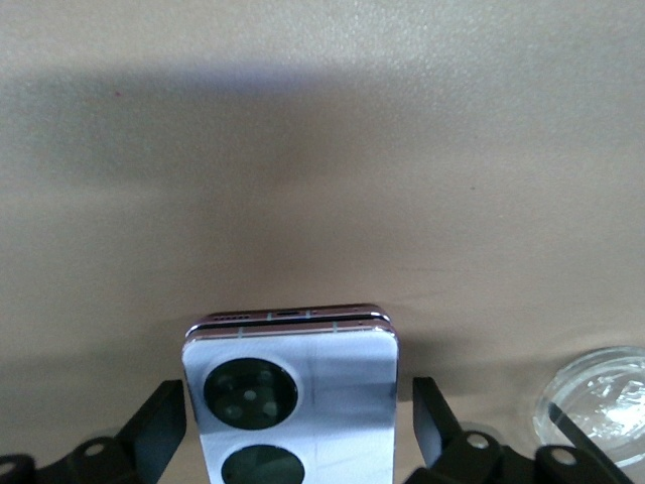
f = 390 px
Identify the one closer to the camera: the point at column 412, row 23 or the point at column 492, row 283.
The point at column 412, row 23.
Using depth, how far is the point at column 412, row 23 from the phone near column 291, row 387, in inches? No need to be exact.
Approx. 5 in.
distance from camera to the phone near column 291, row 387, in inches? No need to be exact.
Approx. 6 in.
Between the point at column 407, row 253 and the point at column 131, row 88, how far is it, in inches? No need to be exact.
Approx. 4 in.
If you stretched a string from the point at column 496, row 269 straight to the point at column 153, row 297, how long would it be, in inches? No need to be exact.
Approx. 5 in.
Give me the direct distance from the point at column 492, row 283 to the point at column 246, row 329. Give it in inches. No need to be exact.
Approx. 4 in.
